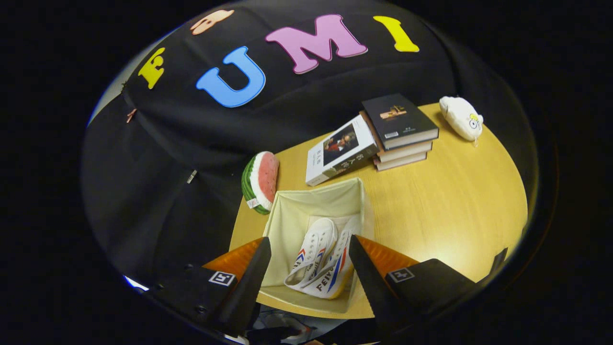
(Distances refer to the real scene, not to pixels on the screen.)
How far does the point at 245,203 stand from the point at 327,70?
0.797m

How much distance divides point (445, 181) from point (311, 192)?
36.7cm

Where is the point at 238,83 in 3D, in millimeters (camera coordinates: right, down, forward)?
(-329, -498, 530)

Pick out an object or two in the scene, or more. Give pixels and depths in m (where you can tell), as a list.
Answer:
- white book [341,155]: 0.451 m
- table [455,201]
- white plush toy [461,117]
- open cream fabric storage box [312,201]: 0.357 m
- watermelon-slice plush [260,181]: 0.553 m

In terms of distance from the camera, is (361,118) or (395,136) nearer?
(395,136)

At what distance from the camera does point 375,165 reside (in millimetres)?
471

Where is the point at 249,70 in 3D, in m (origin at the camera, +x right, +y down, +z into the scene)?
(-0.271, -0.542, 0.488)

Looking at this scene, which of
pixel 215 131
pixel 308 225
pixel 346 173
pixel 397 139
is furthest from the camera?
pixel 215 131

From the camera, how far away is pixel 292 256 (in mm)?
358

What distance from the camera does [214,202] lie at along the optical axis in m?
0.914

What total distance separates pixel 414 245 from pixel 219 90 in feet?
3.214

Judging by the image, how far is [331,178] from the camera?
53.3 centimetres

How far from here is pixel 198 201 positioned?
2.674ft

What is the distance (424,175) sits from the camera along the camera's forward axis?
0.362 metres

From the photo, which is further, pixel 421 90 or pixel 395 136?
pixel 421 90

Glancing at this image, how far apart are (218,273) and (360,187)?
250 millimetres

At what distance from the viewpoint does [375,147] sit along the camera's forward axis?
1.243 ft

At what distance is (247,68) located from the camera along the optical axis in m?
0.478
